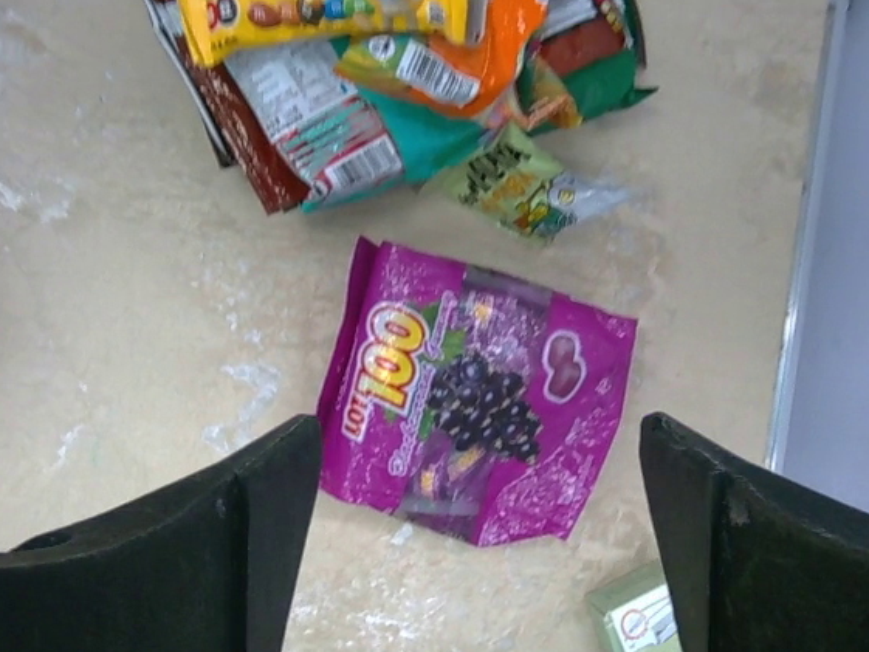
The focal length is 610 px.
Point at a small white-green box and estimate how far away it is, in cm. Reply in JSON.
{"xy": [631, 607], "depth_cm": 36.5}
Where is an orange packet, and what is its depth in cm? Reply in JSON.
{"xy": [462, 81], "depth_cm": 27.1}
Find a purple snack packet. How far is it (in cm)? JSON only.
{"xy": [471, 398], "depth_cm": 30.9}
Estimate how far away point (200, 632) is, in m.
0.087
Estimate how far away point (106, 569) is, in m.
0.065
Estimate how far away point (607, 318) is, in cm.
32.9
